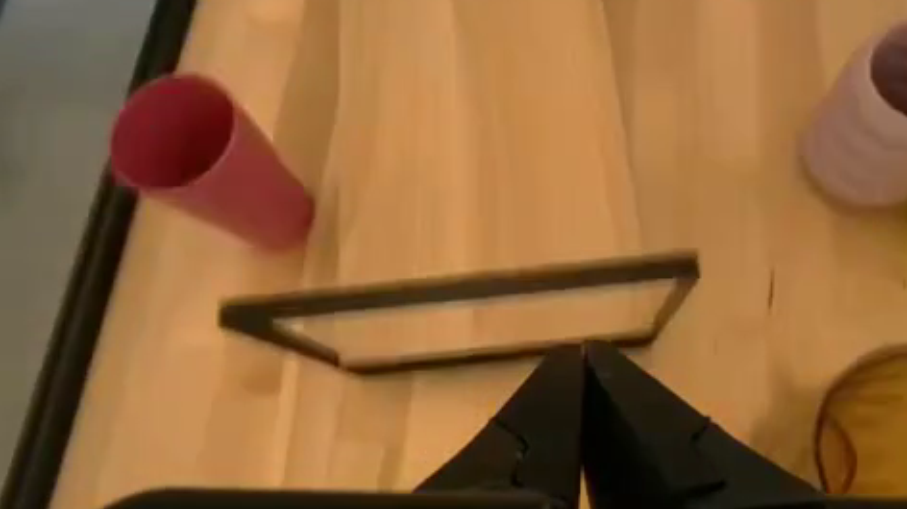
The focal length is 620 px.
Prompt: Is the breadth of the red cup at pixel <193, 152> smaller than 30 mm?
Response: no

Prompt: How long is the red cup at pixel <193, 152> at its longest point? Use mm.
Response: ~130 mm

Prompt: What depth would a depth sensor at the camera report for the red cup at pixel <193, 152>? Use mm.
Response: ~400 mm

